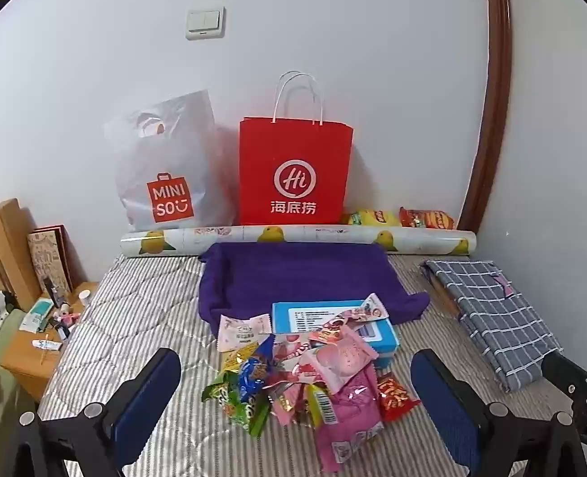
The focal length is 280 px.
**What distance separates the spot at (306, 390) from the camera in millimeters? Use a full sentence.**
Relative to the camera, the spot at (306, 390) sits at a depth of 245 millimeters.

**If you stretched a string from the spot at (306, 390) straight to the spot at (324, 436), how long would it be in millimeters? Use a full sentence.**
The distance separating the spot at (306, 390) and the spot at (324, 436) is roughly 53 millimeters.

**If you stretched a string from the spot at (215, 143) straight to the spot at (341, 51), how long would it be in millimeters? Use a full sentence.**
The distance from the spot at (215, 143) to the spot at (341, 51) is 372 millimeters.

**Need to know if the spot at (341, 51) is further from the camera than the spot at (459, 122).**
no

**Is the spot at (168, 145) more in the foreground than the spot at (416, 156)?**
yes

**Which one is more in the foreground, the spot at (215, 143) or the spot at (324, 436)? Use a full sentence.**
Between the spot at (215, 143) and the spot at (324, 436), the one closer to the camera is the spot at (324, 436).

**Report the point-to-point distance between the spot at (168, 145) and the spot at (416, 156). I need it in millimeters. Use a full sentence.**
In the real scene, the spot at (168, 145) and the spot at (416, 156) are separated by 620 millimeters, point to point.

